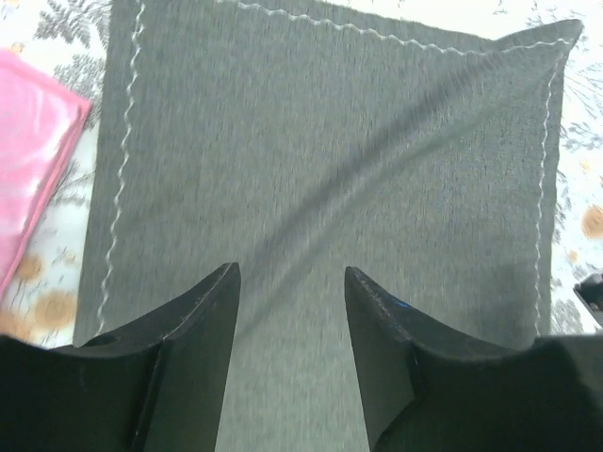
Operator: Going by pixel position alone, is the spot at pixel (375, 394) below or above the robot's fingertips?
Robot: Below.
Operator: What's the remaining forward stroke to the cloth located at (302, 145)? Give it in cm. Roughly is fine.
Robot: Approx. 19 centimeters.
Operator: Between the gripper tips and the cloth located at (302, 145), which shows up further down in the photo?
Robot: The gripper tips.
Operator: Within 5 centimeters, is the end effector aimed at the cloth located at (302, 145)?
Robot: Nope.
